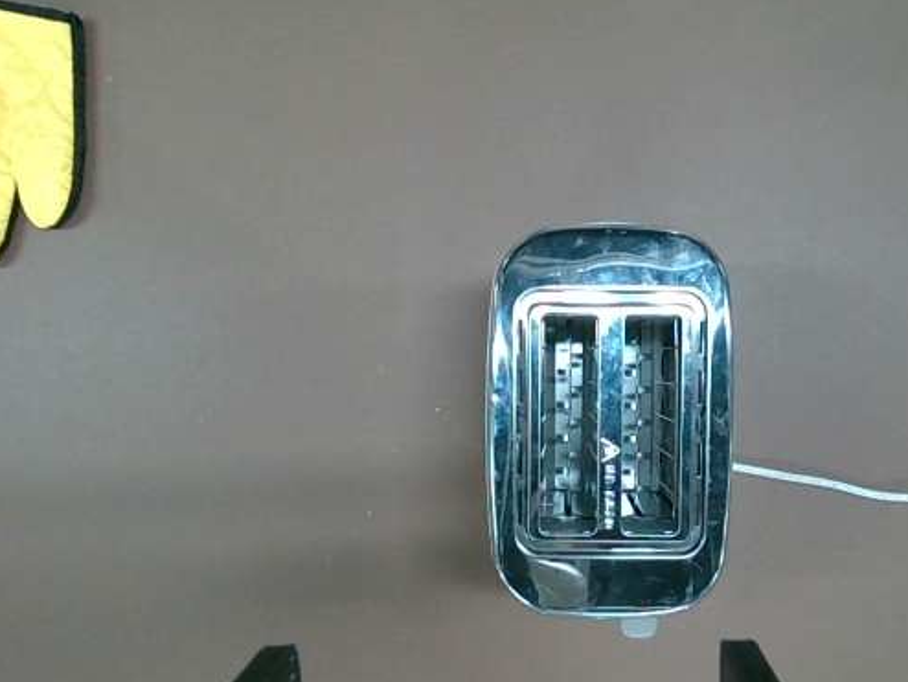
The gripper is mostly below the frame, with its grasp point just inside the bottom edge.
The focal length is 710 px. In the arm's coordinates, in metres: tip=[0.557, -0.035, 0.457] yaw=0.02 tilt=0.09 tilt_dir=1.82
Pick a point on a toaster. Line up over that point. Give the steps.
Toaster: pixel (609, 440)
Going straight down, the gripper lands at: (546, 477)
Offset right in the image ≈ 0.039 m
Offset up in the image ≈ 0.023 m
Image right, in the arm's axes = (cos(yaw), sin(yaw)) = (cos(0.02), sin(0.02)) = (1.000, 0.020)
Image up, in the arm's axes = (-sin(yaw), cos(yaw)) = (-0.020, 1.000)
Move = offset right × image right + offset up × image up = 0.039 × (1.000, 0.020) + 0.023 × (-0.020, 1.000) = (0.039, 0.024) m
Goal = tip + move = (0.557, -0.035) + (0.039, 0.024) = (0.596, -0.011) m
Length of the move = √(0.039² + 0.024²) = 0.046 m
Lined up to begin with (within 0.02 m)? 0.046 ≥ 0.02, so no
